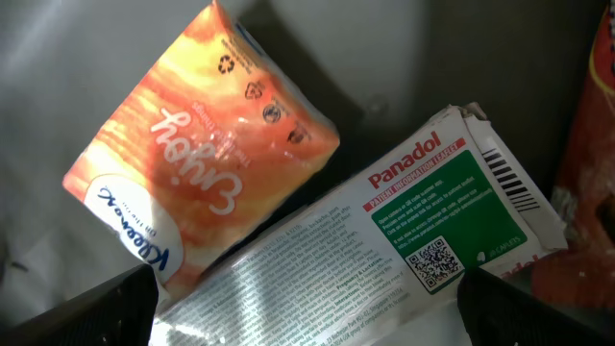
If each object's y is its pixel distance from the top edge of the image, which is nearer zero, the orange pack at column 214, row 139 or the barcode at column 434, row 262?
the orange pack

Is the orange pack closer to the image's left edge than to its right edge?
yes

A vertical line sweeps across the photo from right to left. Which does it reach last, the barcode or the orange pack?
the orange pack

